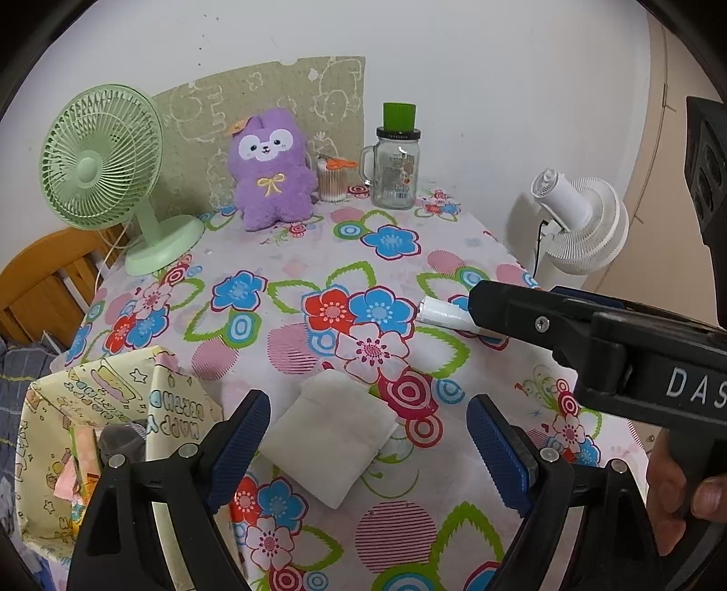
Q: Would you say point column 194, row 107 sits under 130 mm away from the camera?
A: no
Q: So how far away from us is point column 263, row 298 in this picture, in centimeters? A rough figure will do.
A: 31 cm
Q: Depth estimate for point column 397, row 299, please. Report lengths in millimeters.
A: 309 mm
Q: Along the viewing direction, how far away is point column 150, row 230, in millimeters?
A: 361 mm
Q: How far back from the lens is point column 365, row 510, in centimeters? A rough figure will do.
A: 17 cm
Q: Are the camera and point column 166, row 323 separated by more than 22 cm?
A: yes
